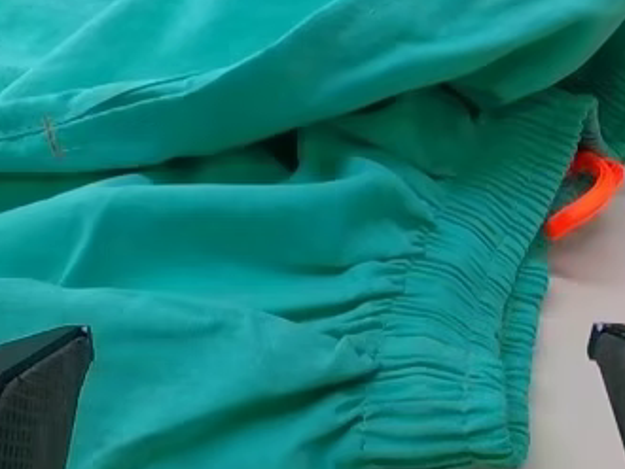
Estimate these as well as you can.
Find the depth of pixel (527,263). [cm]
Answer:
Around 19.9 centimetres
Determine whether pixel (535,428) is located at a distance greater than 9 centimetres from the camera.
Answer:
Yes
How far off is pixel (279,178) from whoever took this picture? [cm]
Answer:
Around 20.4 centimetres
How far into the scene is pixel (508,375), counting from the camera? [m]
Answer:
Around 0.163 metres
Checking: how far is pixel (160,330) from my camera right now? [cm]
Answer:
Around 14.0 centimetres
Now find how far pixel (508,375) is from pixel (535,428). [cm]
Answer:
Around 1.4 centimetres
